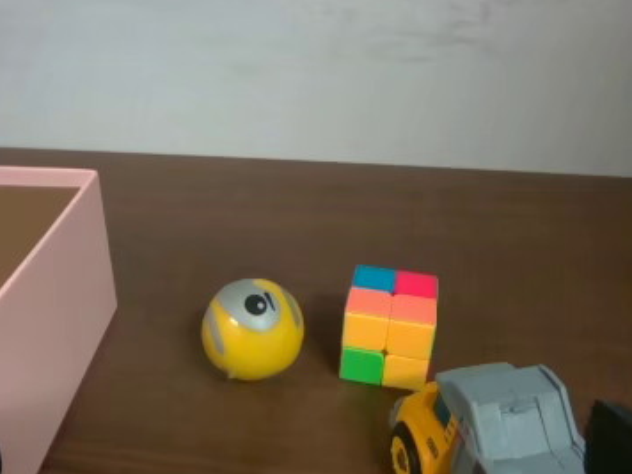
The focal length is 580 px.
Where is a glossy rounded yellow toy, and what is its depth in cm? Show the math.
Position in the image: (254, 318)
Opposite edges: (201, 329), (302, 329)
Apparent size = 302 − 201 = 101 px
Physical size ≈ 5.5 cm
Distance = focal length × physical size ÷ apparent size = 580 × 5.5 ÷ 101 = 31.6 cm
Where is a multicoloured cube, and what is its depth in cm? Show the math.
Position in the image: (393, 297)
Opposite edges: (381, 384), (396, 273)
Apparent size = √((396 − 381)² + (384 − 273)²) = 112 px
Physical size ≈ 6.5 cm
Distance = focal length × physical size ÷ apparent size = 580 × 6.5 ÷ 112 = 33.7 cm
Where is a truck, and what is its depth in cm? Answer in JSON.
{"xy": [487, 442], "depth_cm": 21.7}
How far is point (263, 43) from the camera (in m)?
0.567
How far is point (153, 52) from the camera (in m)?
0.580
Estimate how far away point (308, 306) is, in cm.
40.0
